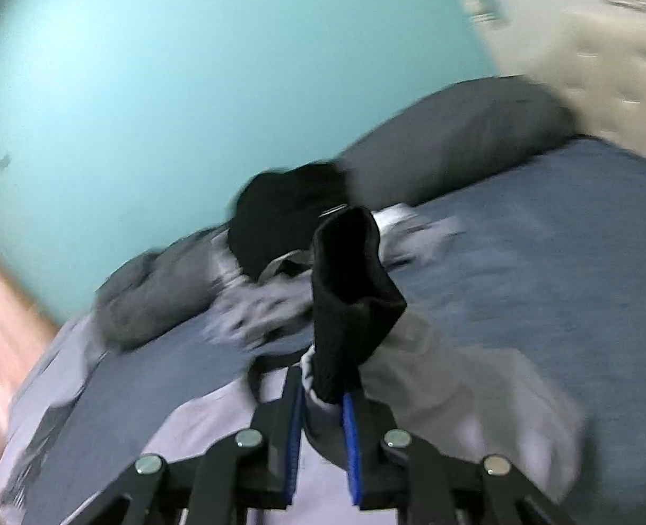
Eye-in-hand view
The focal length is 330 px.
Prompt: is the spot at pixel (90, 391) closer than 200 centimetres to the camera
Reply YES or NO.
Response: YES.

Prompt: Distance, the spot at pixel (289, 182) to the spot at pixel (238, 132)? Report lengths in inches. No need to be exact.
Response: 20 inches.

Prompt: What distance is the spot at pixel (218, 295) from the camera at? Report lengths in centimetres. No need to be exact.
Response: 87 centimetres.

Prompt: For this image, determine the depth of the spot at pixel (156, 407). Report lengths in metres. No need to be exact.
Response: 0.69 metres.

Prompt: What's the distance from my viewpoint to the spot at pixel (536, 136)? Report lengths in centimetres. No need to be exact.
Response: 62 centimetres.

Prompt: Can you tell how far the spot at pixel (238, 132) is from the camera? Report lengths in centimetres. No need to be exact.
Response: 110 centimetres.

